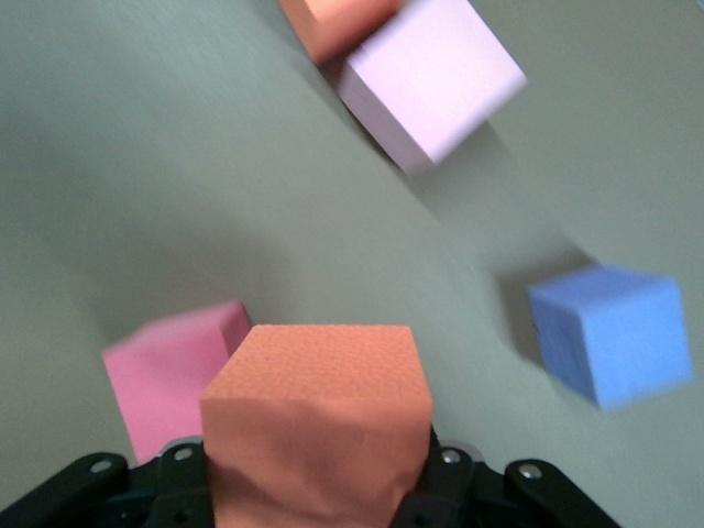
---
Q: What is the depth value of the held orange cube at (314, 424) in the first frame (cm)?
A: 11.0
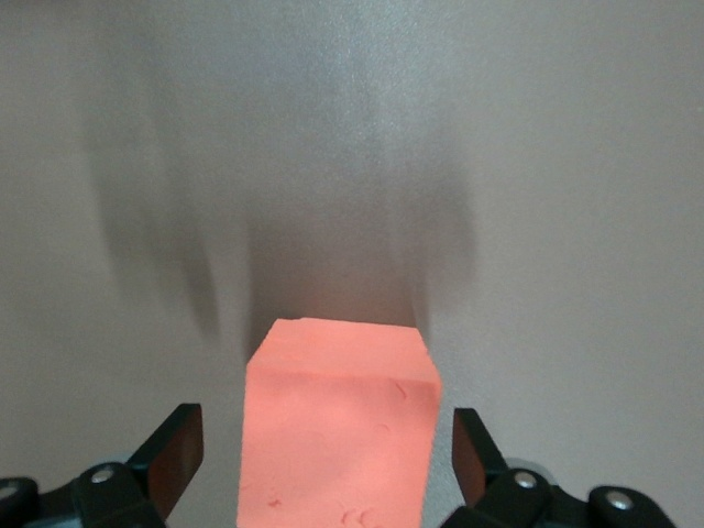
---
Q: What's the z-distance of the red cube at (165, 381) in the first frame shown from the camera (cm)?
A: 20.5
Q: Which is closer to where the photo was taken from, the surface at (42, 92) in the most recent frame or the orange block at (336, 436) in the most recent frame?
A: orange block at (336, 436) in the most recent frame
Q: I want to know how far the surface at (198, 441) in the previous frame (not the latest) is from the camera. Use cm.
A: 12.2
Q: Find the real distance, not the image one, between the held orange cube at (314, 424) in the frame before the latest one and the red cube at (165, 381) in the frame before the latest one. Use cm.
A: 12.6
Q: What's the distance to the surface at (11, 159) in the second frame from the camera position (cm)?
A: 18.2
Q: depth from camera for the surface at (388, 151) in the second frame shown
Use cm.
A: 18.0
